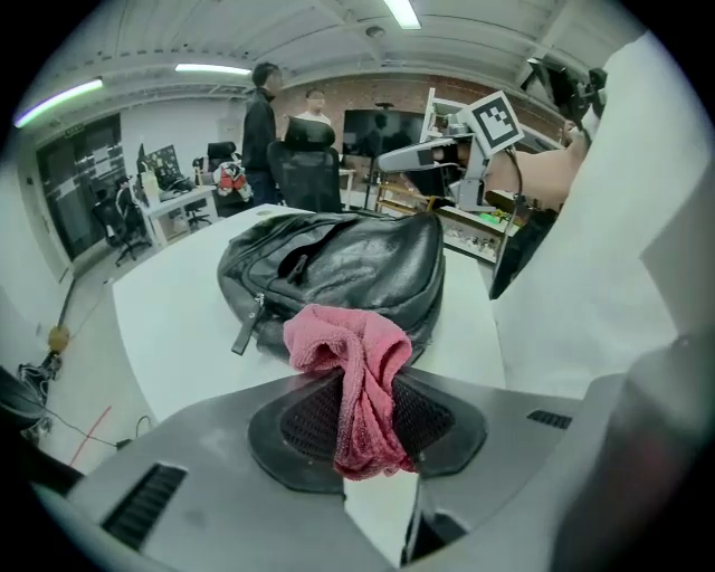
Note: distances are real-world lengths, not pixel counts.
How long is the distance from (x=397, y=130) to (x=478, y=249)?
201.8 centimetres

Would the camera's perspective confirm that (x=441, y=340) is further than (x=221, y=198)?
No

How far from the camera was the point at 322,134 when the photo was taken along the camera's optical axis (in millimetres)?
721

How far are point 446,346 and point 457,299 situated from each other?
0.12 metres

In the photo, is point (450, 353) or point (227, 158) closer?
point (450, 353)

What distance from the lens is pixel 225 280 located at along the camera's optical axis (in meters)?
0.19

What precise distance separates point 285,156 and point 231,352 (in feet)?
2.70

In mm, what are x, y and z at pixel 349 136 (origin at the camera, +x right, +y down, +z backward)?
(-185, -2265, -2093)

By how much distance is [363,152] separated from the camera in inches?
86.17

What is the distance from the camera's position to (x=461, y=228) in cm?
228.2

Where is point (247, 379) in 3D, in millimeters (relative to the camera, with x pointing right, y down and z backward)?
(-129, 107, -156)

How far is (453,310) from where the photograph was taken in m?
0.28

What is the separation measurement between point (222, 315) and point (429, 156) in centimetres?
36.3

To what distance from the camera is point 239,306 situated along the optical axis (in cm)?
17.6

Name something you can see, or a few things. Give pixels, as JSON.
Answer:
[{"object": "backpack", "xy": [334, 263]}, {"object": "cloth", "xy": [352, 370]}]

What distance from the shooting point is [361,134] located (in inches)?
79.37

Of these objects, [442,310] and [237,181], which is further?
[237,181]

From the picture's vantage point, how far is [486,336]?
0.786ft
